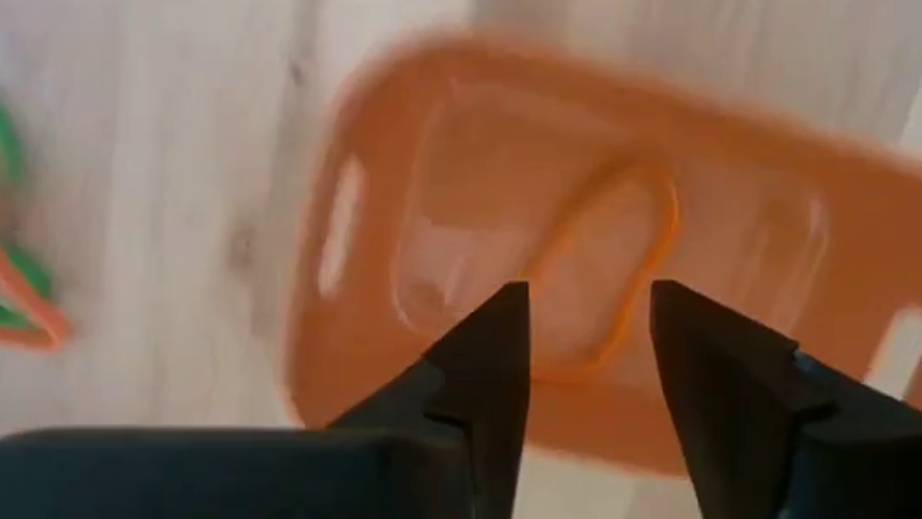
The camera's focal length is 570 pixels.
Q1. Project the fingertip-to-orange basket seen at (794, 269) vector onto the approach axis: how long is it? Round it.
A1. 7 centimetres

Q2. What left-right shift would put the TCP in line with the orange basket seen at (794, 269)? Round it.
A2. Right 7 centimetres

